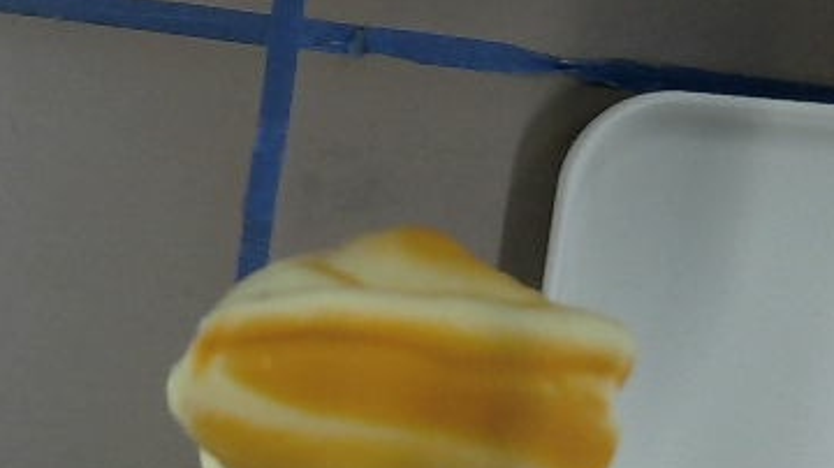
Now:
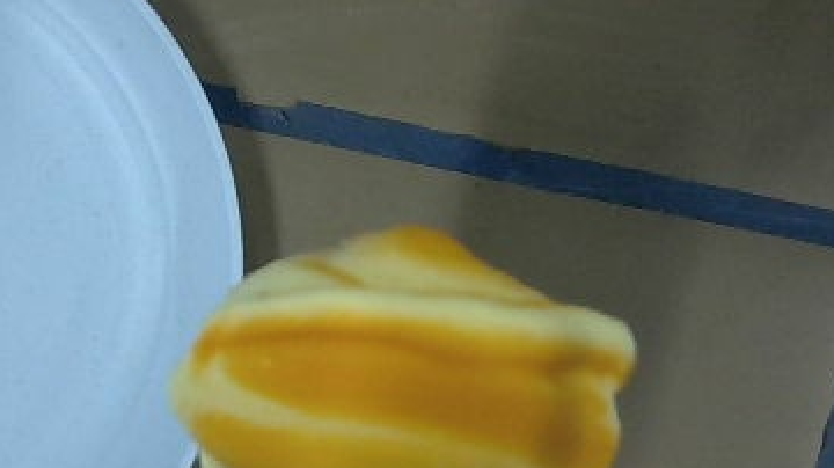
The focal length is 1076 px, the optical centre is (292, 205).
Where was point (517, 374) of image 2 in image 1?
moved
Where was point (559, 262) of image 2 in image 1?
out of view
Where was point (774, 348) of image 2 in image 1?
[184, 134]
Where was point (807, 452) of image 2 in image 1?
[231, 224]
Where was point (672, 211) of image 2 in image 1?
[68, 17]
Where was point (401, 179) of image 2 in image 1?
out of view
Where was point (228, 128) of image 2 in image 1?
out of view
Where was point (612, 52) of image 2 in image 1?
out of view
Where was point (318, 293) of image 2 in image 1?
moved
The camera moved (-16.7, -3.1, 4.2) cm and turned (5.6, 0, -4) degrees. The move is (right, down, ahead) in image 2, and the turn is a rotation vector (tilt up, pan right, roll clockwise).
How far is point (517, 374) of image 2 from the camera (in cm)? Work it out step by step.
Match in image 1: it moved, so can't triangulate
Depth ≈ 12.4 cm
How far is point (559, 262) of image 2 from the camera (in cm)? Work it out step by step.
Match in image 1: out of view, so can't triangulate
Depth ≈ 28.8 cm
